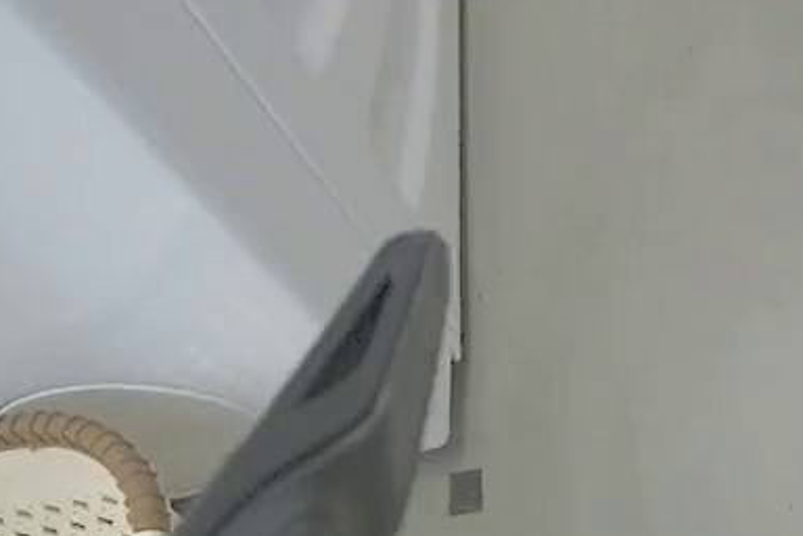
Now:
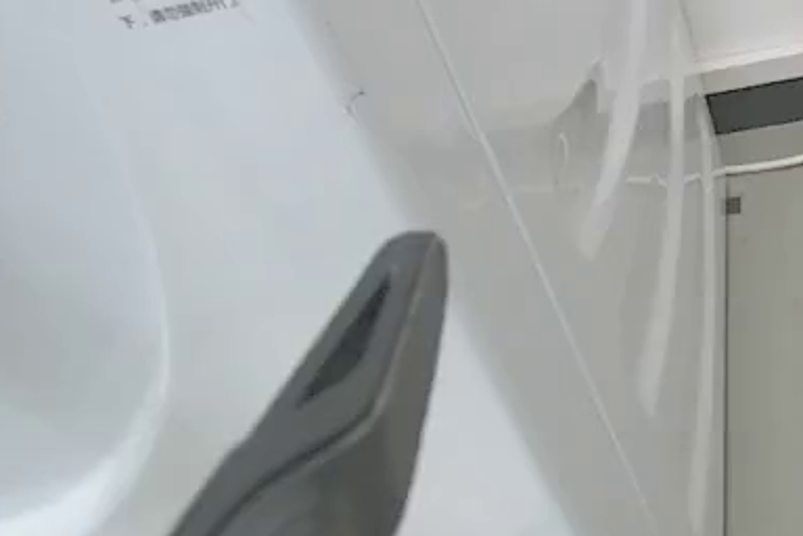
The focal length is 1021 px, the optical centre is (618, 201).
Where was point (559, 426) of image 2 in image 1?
[121, 28]
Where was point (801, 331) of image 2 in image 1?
[542, 15]
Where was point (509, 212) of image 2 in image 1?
out of view
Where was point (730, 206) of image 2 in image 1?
out of view
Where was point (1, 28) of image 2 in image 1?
out of view
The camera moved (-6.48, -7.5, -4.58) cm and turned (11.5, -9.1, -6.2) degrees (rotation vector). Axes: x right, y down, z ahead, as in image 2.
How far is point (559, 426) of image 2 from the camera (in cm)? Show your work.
In image 1: (121, 28)
Lens distortion: small
Without the rotation = (121, 28) rotated by (-11.5, 9.1, 6.2) degrees = (324, 198)
Parallax in x = 324 − 559 = -235 px
Pixels from centre = 324 − 618 = -294 px
Depth = (focal length × move right − pixels from centre × move ahead) ÷ parallax = (1021 × (-6.48) − (-294) × (-4.58)) ÷ (-235) = (-6616.08 − 1346.52) ÷ (-235) = -7962.6 ÷ (-235) = 33.9 cm
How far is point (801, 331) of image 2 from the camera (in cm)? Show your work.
In image 1: (542, 15)
Lens distortion: small
Without the rotation = (542, 15) rotated by (-11.5, 9.1, 6.2) degrees = (714, 224)
Parallax in y = 224 − 331 = -107 px
Pixels from centre = 224 − 201 = 23 px
Depth = (focal length × move down − pixels from centre × move ahead) ÷ parallax = (1021 × (-7.5) − 23 × (-4.58)) ÷ (-107) = (-7657.5 − (-105.34)) ÷ (-107) = -7552.16 ÷ (-107) = 70.6 cm
